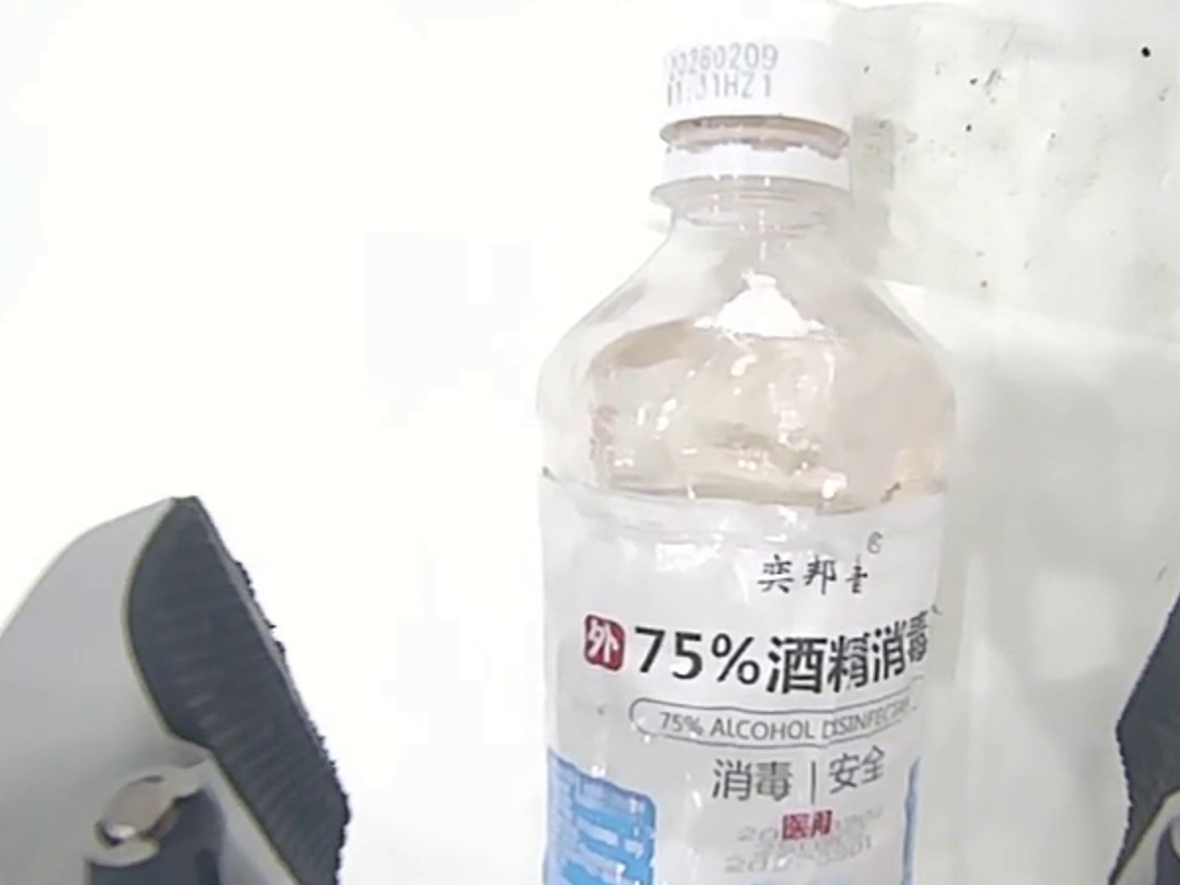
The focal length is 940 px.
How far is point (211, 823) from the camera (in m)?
0.088
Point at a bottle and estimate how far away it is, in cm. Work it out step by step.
Pixel: (746, 425)
Edge pixels: (545, 589), (935, 589)
Size in the image = 935 - 545 = 390 px
True size: about 5.8 cm
Distance = focal length * true size / size in the image = 940 * 5.8 / 390 = 14.0 cm
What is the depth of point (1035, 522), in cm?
17.6
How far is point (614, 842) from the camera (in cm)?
13.9
